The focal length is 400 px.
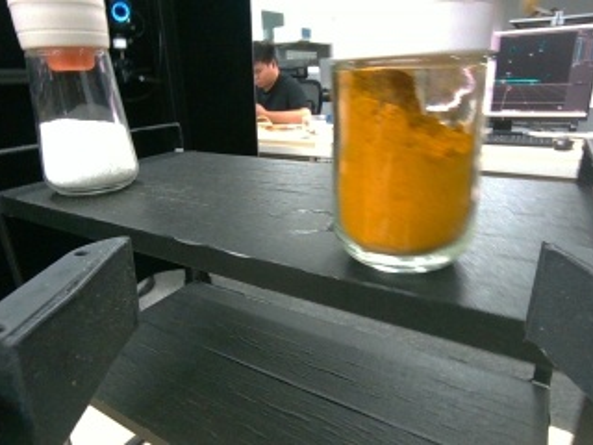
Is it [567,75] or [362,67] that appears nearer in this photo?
[362,67]

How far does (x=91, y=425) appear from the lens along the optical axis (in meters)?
0.44

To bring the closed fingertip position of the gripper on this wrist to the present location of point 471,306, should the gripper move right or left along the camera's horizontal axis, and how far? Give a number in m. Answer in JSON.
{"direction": "right", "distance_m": 0.053}

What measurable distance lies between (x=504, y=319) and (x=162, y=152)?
1.312ft

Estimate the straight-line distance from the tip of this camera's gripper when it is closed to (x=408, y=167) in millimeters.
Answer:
54

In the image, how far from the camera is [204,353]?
366mm

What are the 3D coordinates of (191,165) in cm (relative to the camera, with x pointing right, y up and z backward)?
(-9.9, 5.3, -37.9)

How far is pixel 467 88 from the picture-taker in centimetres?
13.8

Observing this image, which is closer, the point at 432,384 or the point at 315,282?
the point at 315,282

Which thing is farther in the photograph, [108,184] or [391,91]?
[108,184]

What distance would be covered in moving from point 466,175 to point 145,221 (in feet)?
0.57

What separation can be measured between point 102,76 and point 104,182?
0.07 metres

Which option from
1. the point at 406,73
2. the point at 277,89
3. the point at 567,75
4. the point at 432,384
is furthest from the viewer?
the point at 277,89

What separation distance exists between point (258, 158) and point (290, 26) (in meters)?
4.39

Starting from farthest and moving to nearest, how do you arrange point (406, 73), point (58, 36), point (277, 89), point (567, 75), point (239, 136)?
point (277, 89) > point (567, 75) > point (239, 136) > point (58, 36) > point (406, 73)

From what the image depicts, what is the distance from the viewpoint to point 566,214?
0.23 metres

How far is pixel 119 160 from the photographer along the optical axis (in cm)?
29.0

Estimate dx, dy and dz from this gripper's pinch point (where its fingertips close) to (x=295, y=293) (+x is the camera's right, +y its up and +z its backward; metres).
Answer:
(-0.008, -0.023, -0.064)

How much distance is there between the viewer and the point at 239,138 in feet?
4.78

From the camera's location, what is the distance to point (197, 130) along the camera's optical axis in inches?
57.61

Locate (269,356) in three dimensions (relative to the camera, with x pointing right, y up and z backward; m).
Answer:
(-0.024, -0.120, -0.360)

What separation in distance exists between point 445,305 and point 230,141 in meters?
1.39

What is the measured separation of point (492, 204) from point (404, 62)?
0.15 m

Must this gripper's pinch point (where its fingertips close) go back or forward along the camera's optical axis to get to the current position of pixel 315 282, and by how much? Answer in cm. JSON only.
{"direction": "forward", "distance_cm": 5.6}

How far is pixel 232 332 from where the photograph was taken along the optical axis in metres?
0.39

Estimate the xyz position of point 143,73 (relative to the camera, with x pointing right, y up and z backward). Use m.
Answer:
(-0.520, 0.508, -1.359)

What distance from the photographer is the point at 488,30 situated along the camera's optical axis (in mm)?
133
